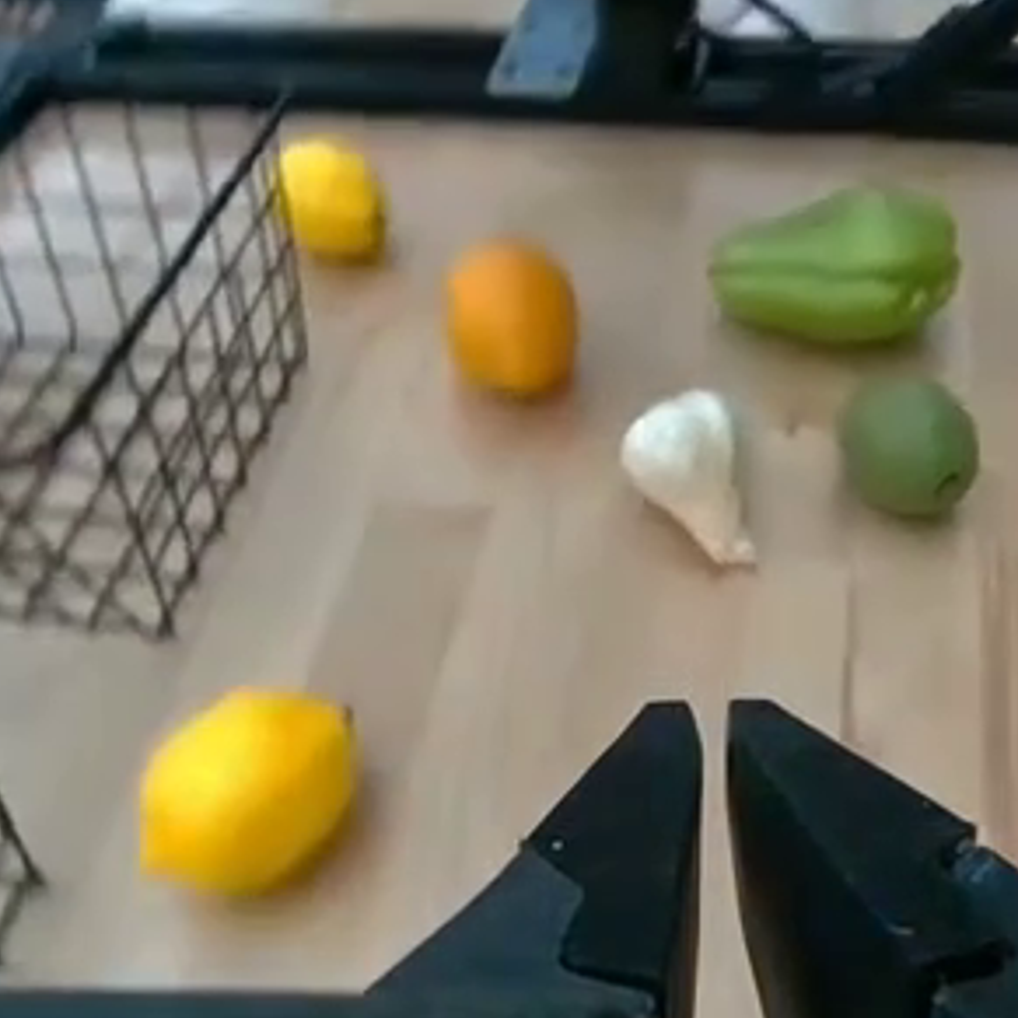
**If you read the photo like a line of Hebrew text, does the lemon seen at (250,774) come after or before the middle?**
after

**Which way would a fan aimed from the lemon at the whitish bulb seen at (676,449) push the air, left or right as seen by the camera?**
right

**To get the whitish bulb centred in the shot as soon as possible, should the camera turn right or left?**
right

